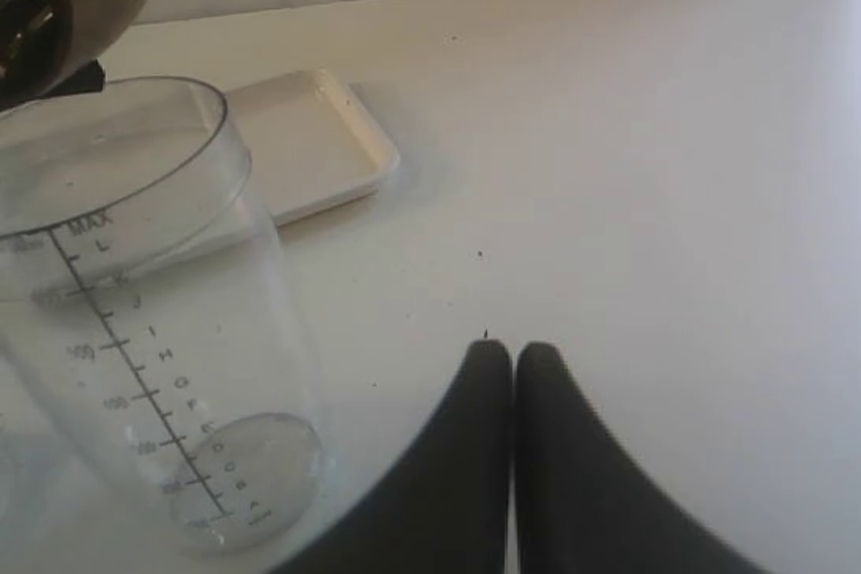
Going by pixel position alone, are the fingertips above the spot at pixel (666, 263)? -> No.
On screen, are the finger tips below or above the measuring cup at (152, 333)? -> The finger tips appear below the measuring cup at (152, 333) in the image.
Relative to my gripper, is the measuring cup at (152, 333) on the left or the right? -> Pretty sure it's left.
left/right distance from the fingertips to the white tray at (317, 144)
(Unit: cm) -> 12.1 centimeters to the left, roughly.
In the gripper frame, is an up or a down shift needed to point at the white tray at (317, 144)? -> You'd move down.
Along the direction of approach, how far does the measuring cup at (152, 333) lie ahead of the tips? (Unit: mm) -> 87 millimeters more.
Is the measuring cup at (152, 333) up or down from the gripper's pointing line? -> Shift down.
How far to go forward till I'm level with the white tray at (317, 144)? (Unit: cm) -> Looks like 40.5 centimeters.
